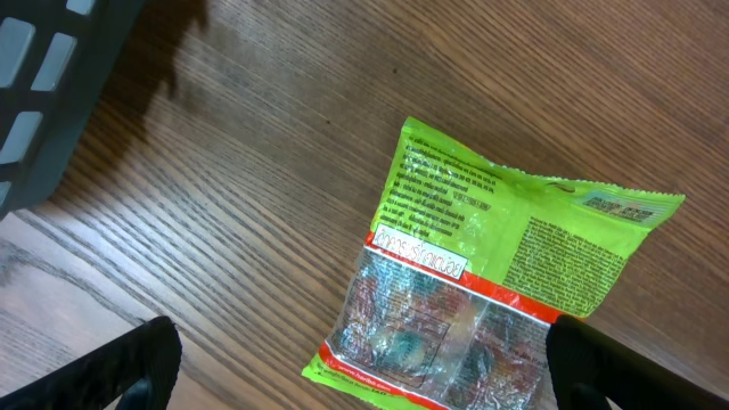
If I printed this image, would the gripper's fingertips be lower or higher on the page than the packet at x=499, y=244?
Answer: Lower.
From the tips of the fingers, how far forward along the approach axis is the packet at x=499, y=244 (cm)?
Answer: Roughly 8.9 centimetres.
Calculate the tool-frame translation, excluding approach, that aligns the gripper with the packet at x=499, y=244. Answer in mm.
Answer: Right by 68 millimetres, then down by 28 millimetres.
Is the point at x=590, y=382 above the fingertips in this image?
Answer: No.
